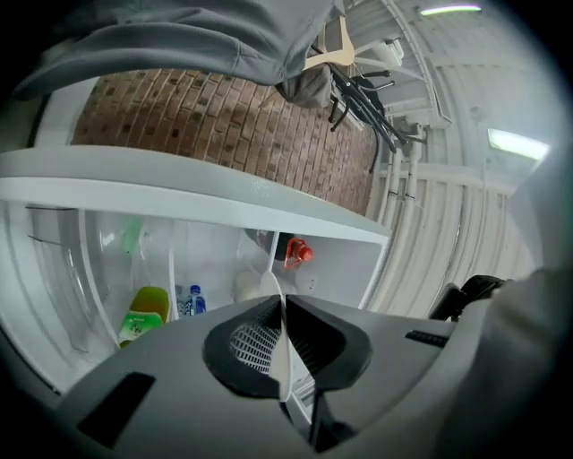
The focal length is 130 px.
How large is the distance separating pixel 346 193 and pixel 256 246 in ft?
2.98

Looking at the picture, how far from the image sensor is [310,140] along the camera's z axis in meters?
0.74

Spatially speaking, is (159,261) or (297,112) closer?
(159,261)

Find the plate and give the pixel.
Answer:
(274, 288)

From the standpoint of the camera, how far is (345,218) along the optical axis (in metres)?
0.16

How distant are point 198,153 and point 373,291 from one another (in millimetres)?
1820

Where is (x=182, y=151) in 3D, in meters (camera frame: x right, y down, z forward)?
(-0.422, -0.327, 0.432)

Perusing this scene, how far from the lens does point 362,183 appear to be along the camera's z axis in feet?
3.84

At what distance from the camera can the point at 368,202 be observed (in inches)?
52.15

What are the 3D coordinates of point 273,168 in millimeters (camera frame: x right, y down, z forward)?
(-56, -327, 674)

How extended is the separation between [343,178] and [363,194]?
396 millimetres

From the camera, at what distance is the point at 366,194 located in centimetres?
126.9

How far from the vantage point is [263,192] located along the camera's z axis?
3.89 inches

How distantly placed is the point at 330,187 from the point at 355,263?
738mm

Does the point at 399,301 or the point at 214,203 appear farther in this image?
the point at 399,301

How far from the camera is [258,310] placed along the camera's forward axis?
8.4 centimetres

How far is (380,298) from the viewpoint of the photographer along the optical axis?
1.12 metres

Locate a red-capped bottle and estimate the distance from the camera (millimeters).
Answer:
(296,253), 283 millimeters

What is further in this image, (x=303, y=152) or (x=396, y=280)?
(x=396, y=280)
